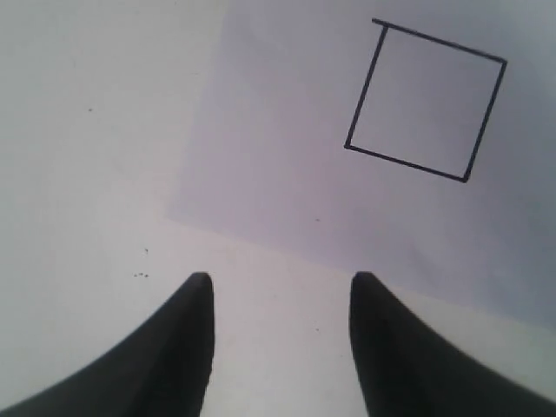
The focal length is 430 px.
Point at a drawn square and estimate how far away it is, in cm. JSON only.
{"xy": [426, 99], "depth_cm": 27.3}
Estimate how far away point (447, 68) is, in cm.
27.3
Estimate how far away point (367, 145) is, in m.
0.27
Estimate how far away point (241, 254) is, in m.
0.27
